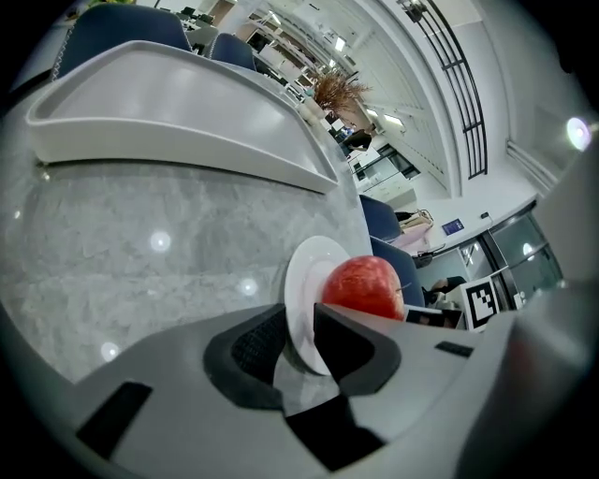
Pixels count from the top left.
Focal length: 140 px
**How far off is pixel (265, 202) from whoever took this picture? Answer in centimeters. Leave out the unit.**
14.2

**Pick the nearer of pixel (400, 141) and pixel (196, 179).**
pixel (196, 179)

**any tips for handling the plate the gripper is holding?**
keep a steady grip on its rim and tilt it slowly so nothing slides off or gets knocked.

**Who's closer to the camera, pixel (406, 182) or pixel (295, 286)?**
pixel (295, 286)

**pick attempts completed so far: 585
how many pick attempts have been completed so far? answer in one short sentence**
585 pick attempts have been completed so far.

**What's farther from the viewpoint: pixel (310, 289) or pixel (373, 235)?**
pixel (373, 235)

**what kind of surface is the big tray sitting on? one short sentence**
it's on a shiny grey tabletop with a marble-like look.

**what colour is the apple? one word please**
red

